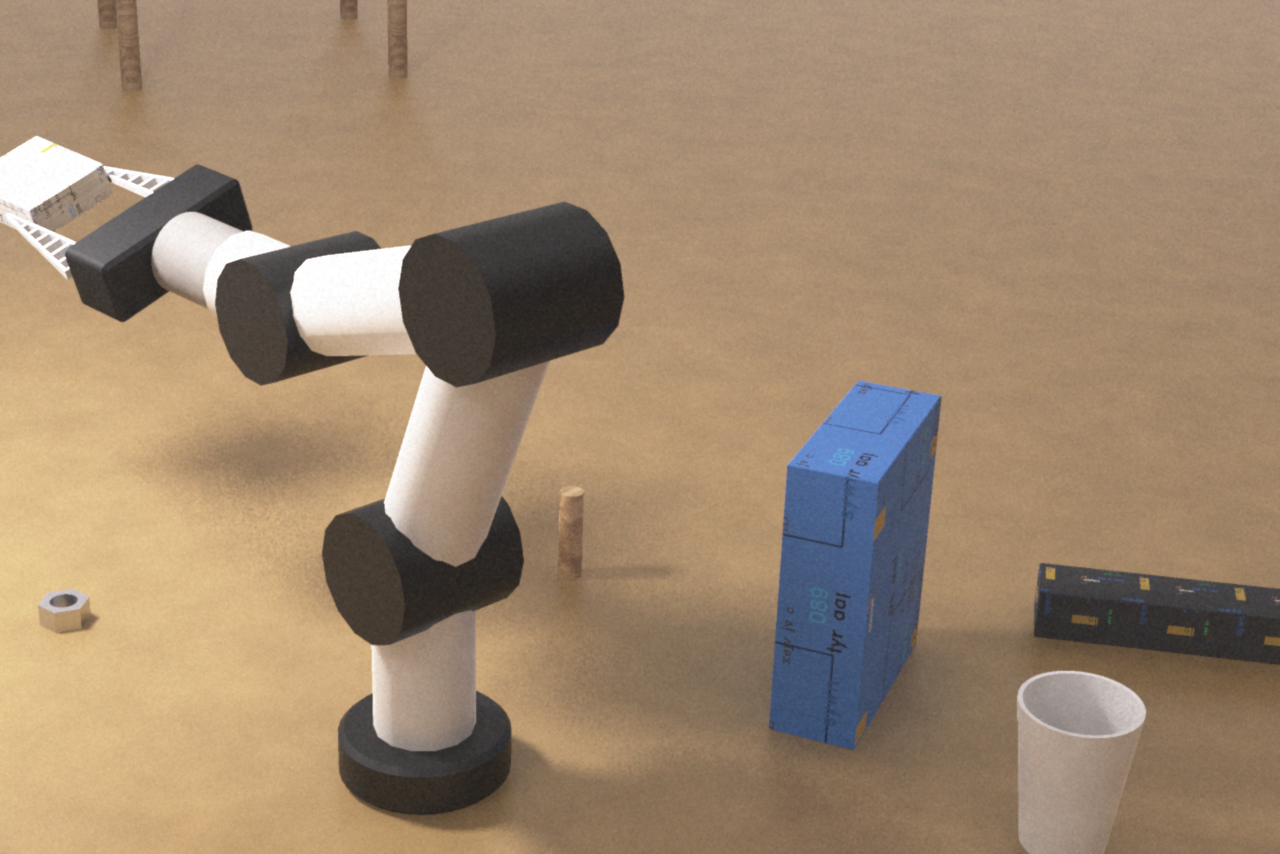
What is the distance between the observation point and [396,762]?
1.296m

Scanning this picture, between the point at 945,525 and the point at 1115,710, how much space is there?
0.434 metres

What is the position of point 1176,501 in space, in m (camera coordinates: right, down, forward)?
(0.464, 0.064, 1.765)

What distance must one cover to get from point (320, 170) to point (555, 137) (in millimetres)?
340

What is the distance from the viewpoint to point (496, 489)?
1222mm

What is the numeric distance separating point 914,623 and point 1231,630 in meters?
0.236

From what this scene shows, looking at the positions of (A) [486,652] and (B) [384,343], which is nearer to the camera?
(B) [384,343]

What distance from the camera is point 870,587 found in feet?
4.402

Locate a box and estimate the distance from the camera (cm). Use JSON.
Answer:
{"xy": [852, 562], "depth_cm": 133.6}

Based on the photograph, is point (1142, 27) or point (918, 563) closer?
point (918, 563)

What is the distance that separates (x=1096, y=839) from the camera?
127.1cm

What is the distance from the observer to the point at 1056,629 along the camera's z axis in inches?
60.42

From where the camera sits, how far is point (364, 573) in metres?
1.255

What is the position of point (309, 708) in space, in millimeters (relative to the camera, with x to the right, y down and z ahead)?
(-229, 195, 1415)

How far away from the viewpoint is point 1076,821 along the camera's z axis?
1.259 meters

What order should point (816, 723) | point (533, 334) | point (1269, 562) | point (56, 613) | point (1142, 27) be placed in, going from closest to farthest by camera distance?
point (533, 334) → point (816, 723) → point (56, 613) → point (1269, 562) → point (1142, 27)

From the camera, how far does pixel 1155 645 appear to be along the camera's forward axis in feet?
5.006

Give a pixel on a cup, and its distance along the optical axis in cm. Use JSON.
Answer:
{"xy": [1073, 765], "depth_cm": 123.8}

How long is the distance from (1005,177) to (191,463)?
1.264 meters
